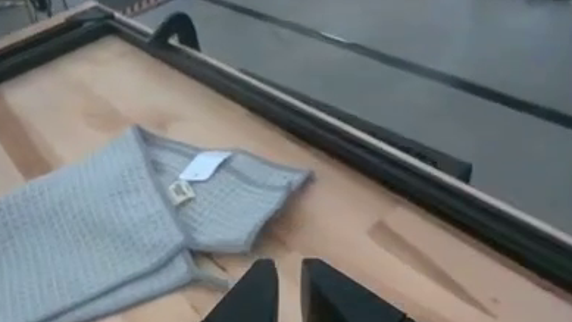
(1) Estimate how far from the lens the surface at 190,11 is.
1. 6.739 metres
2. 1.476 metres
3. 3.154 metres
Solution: 3
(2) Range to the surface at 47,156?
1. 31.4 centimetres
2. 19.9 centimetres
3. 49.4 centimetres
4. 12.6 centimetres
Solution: 3
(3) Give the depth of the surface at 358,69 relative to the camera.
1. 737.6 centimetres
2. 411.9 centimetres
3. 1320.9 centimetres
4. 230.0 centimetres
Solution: 4
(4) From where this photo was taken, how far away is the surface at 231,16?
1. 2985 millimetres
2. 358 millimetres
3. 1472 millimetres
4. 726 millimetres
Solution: 1
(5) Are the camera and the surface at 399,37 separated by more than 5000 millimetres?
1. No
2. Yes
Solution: 1
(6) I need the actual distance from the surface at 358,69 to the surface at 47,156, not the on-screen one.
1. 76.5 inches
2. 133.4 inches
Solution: 1
